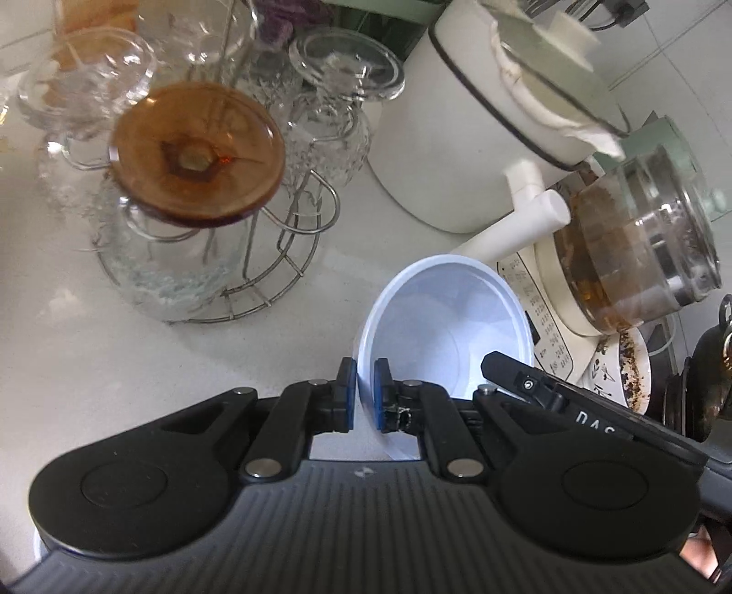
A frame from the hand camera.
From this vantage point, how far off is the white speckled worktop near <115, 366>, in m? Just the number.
0.164
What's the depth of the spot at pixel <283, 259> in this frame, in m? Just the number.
0.235
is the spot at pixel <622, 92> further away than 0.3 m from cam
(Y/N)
Y
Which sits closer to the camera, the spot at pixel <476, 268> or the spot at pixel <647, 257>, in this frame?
spot at pixel <476, 268>
